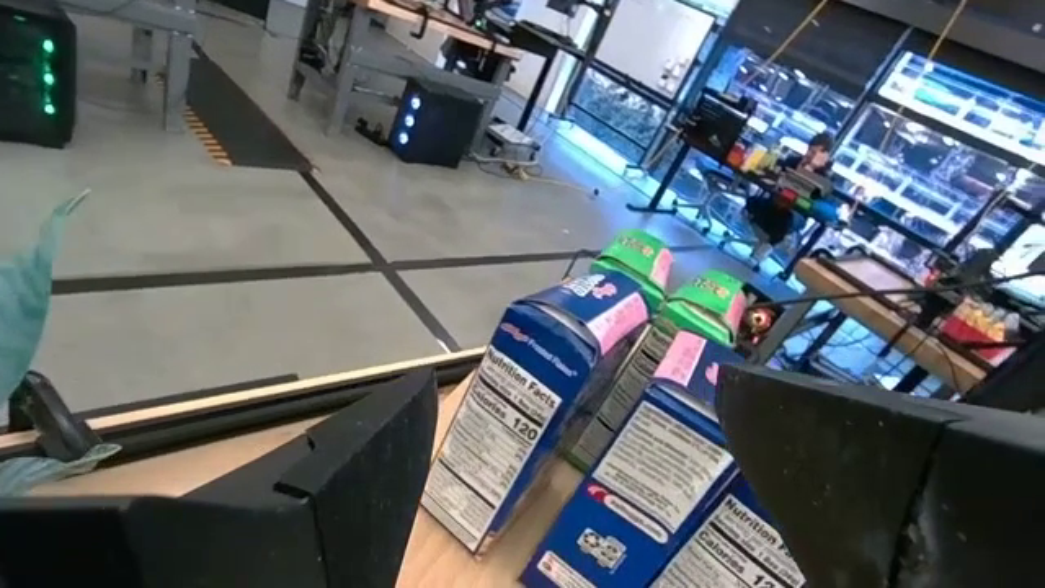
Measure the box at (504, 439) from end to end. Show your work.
Physical size ≈ 14.0 cm
Opposite edges: (451, 532), (601, 273)
Size in pixels = √((601 − 451)² + (532 − 273)²) = 299 px
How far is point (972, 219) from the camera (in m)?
2.913
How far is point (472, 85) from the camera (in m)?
2.522
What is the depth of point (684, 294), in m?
0.272
